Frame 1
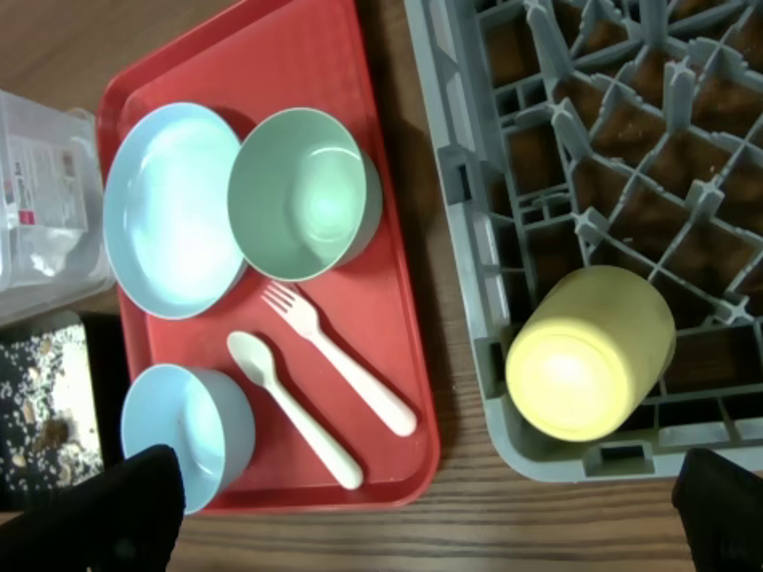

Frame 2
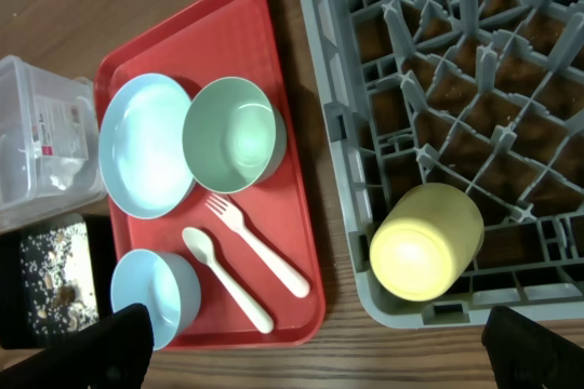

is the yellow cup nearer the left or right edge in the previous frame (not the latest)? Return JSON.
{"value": "right"}
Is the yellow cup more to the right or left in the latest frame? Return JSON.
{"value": "right"}
